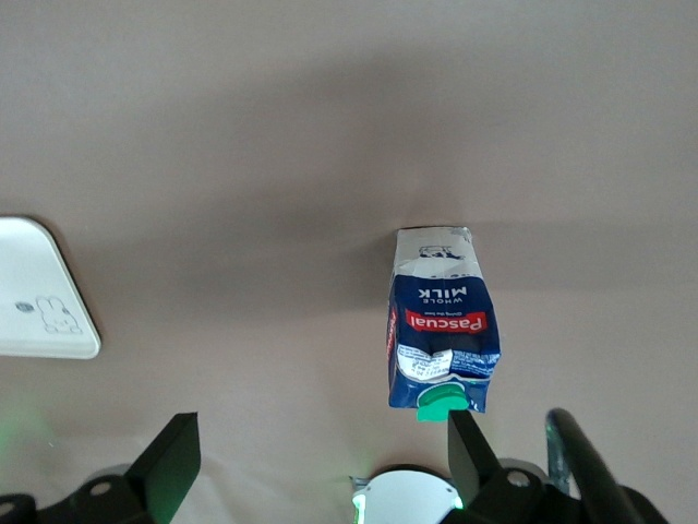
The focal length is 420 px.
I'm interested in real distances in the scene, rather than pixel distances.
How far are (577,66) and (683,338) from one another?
323mm

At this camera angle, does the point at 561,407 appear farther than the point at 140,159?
Yes

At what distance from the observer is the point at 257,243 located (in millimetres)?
478

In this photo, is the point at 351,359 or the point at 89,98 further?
the point at 351,359

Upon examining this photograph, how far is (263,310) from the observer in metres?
0.527

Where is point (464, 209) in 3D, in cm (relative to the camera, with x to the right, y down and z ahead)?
(11.2, -5.5, 42.1)

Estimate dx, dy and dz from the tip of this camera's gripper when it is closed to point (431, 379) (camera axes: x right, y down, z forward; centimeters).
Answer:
(6.2, 1.4, 10.4)

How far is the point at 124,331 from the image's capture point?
58.4 cm

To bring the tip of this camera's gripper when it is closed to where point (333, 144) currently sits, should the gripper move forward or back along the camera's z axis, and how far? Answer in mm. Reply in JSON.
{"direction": "forward", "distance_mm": 244}

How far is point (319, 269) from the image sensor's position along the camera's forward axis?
0.483 m

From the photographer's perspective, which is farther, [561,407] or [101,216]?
[561,407]

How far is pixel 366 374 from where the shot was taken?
1.826 ft

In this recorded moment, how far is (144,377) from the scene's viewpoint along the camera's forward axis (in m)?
0.629

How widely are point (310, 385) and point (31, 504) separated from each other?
19.65 inches

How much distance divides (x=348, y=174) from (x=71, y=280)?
396 millimetres

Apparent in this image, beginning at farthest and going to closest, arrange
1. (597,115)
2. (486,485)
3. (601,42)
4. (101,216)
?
(101,216) > (597,115) > (601,42) > (486,485)

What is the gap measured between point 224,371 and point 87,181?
0.979 ft

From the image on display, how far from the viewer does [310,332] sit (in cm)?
53.4

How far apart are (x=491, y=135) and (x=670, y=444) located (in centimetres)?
47.7

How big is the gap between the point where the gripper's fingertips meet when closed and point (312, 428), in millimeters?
505

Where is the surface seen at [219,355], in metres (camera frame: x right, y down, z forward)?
(-0.181, 0.126, 0.580)

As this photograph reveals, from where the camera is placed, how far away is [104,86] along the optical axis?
41.2 cm

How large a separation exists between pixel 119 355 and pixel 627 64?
69.1cm

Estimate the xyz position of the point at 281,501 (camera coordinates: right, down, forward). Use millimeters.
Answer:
(-124, 425, 749)

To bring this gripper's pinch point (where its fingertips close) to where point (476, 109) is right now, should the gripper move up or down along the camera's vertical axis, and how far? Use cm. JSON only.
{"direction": "up", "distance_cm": 19.6}

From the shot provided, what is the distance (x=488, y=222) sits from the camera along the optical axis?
0.425m

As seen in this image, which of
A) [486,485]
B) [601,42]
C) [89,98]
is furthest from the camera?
[89,98]
